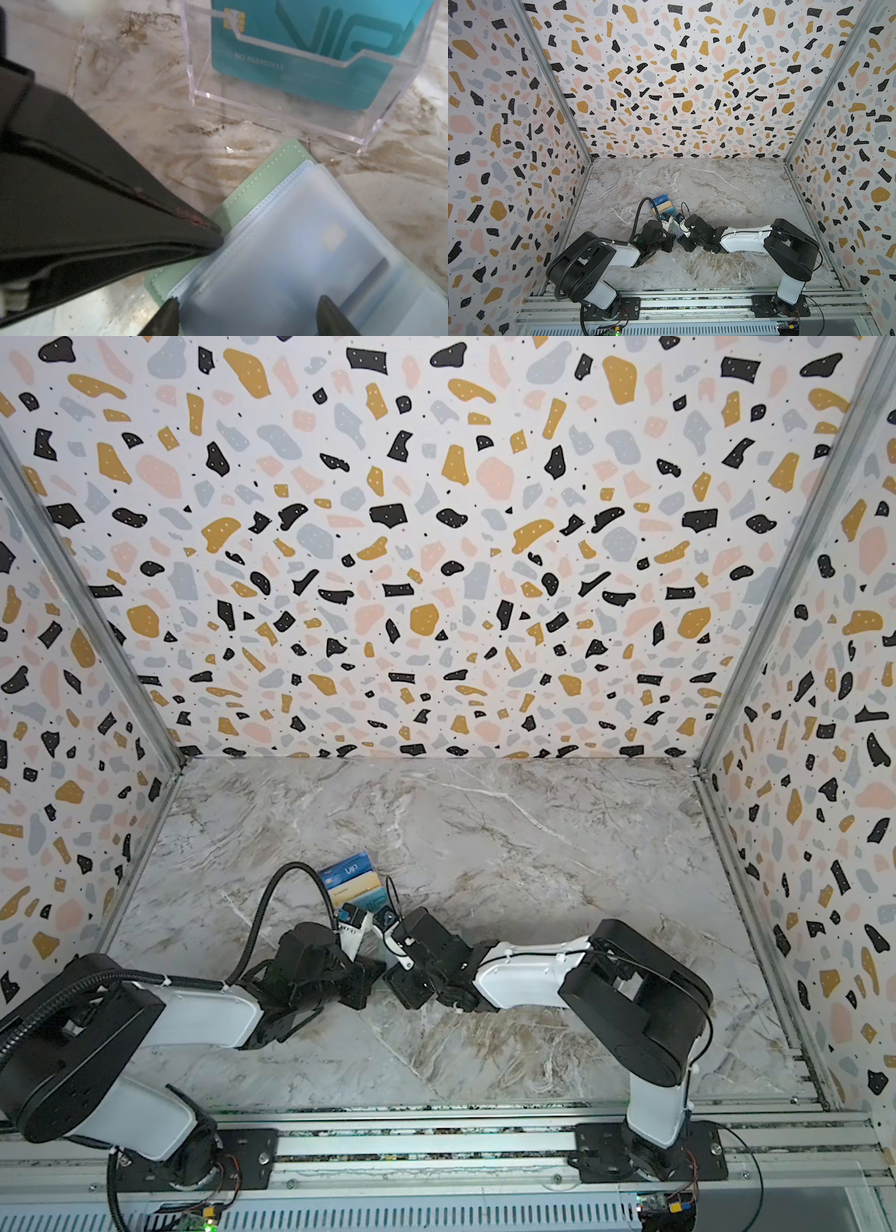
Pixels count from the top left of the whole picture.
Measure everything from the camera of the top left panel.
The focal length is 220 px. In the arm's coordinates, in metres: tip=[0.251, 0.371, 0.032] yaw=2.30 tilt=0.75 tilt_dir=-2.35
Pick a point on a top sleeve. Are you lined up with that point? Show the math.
Top sleeve: pixel (278, 277)
Spot straight below the gripper: (246, 305)
Gap right in the picture: about 0.015 m
Gap up in the picture: about 0.011 m
Picture right, in the arm's axes = (cos(yaw), sin(yaw)) = (cos(2.30), sin(2.30)) = (-0.666, 0.746)
Picture up, in the arm's axes = (-sin(yaw), cos(yaw)) = (-0.746, -0.666)
Move = gap right * picture right + gap up * picture up = 0.015 * (-0.666, 0.746) + 0.011 * (-0.746, -0.666) = (-0.018, 0.004) m
Goal = tip + move = (0.251, 0.371) + (-0.018, 0.004) = (0.233, 0.375) m
Distance to move = sqrt((-0.018)^2 + 0.004^2) = 0.018 m
Lined up (within 0.02 m)? 0.018 < 0.02, so yes
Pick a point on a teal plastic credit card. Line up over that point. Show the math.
Teal plastic credit card: pixel (313, 33)
Spot straight below the gripper: (246, 305)
Gap right in the picture: about 0.033 m
Gap up in the picture: about 0.112 m
Picture right, in the arm's axes = (cos(yaw), sin(yaw)) = (cos(2.30), sin(2.30)) = (-0.666, 0.746)
Picture up, in the arm's axes = (-sin(yaw), cos(yaw)) = (-0.746, -0.666)
Move = gap right * picture right + gap up * picture up = 0.033 * (-0.666, 0.746) + 0.112 * (-0.746, -0.666) = (-0.106, -0.050) m
Goal = tip + move = (0.251, 0.371) + (-0.106, -0.050) = (0.145, 0.321) m
Distance to move = sqrt((-0.106)^2 + (-0.050)^2) = 0.117 m
Already lined up (within 0.02 m)? 0.117 >= 0.02, so no
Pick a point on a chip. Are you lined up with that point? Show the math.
Chip: pixel (333, 237)
Spot straight below the gripper: (246, 305)
Gap right in the picture: about 0.042 m
Gap up in the picture: about 0.029 m
Picture right, in the arm's axes = (cos(yaw), sin(yaw)) = (cos(2.30), sin(2.30)) = (-0.666, 0.746)
Picture up, in the arm's axes = (-sin(yaw), cos(yaw)) = (-0.746, -0.666)
Move = gap right * picture right + gap up * picture up = 0.042 * (-0.666, 0.746) + 0.029 * (-0.746, -0.666) = (-0.050, 0.012) m
Goal = tip + move = (0.251, 0.371) + (-0.050, 0.012) = (0.201, 0.383) m
Distance to move = sqrt((-0.050)^2 + 0.012^2) = 0.051 m
Lined up (within 0.02 m)? 0.051 >= 0.02, so no
